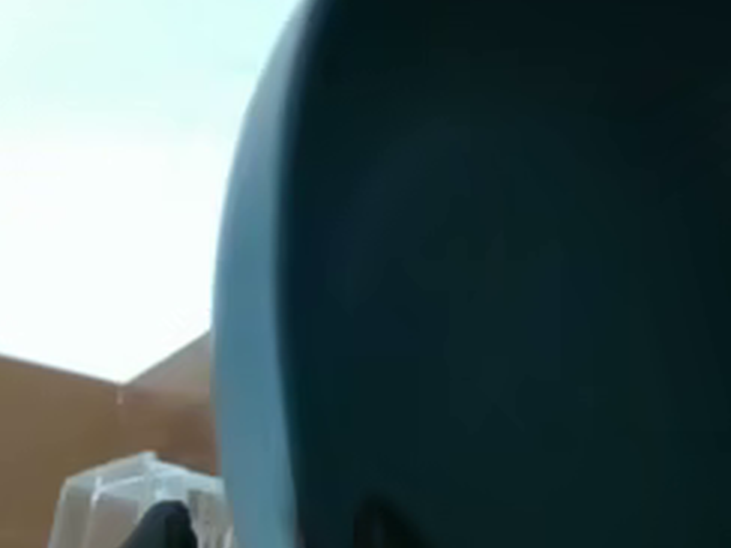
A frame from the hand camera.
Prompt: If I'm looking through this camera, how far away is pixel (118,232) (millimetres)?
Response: 769 millimetres.

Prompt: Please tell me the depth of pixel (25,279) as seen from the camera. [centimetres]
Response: 92.7 centimetres.

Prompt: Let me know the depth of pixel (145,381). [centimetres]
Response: 118.6 centimetres.

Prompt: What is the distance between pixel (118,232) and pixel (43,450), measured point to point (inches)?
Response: 22.3 inches.

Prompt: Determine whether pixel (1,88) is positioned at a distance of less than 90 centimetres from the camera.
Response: Yep.

